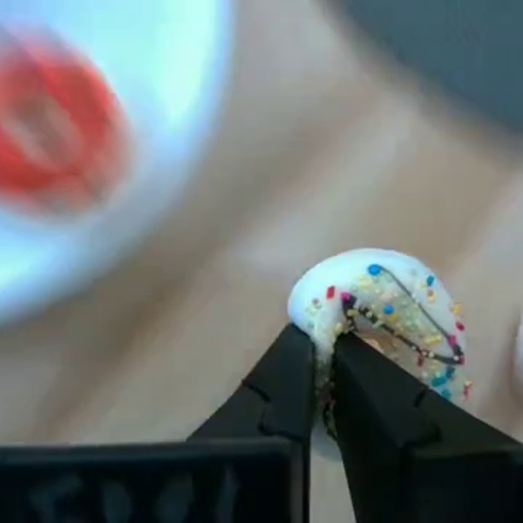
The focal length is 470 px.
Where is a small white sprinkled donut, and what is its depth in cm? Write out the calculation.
Position in the image: (371, 292)
Opposite edges: (292, 321), (463, 325)
Size in pixels = sqrt((463 - 292)^2 + (325 - 321)^2) = 171 px
Physical size ≈ 4.1 cm
Distance = focal length * physical size / size in pixels = 470 * 4.1 / 171 = 11.3 cm
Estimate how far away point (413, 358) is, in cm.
10.6
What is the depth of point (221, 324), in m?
0.165
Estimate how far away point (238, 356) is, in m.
0.167
